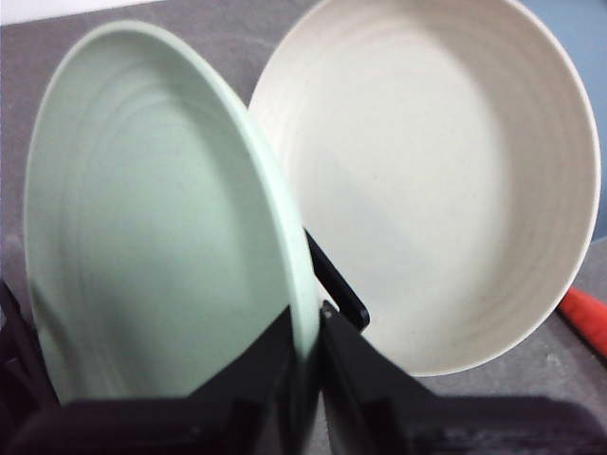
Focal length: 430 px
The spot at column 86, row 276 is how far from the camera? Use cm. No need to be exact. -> About 22 cm from the camera.
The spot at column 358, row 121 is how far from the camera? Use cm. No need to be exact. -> About 24 cm from the camera.
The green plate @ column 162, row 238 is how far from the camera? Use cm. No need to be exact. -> About 18 cm from the camera.
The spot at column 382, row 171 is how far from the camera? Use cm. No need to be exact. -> About 23 cm from the camera.
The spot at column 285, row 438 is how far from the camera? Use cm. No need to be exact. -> About 9 cm from the camera.
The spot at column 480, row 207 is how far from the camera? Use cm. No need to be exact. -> About 20 cm from the camera.
